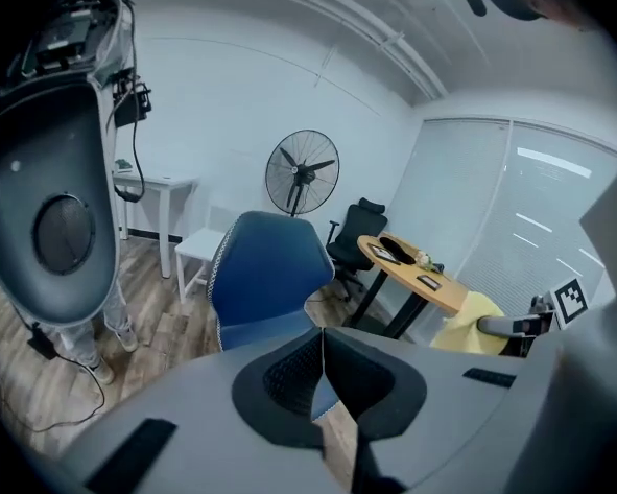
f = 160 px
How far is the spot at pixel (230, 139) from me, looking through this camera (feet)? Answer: About 4.0 feet.
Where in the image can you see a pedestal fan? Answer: (301, 173)
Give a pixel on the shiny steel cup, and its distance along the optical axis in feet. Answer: I can't see the shiny steel cup here.
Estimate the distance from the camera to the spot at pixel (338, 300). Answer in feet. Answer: About 5.0 feet.
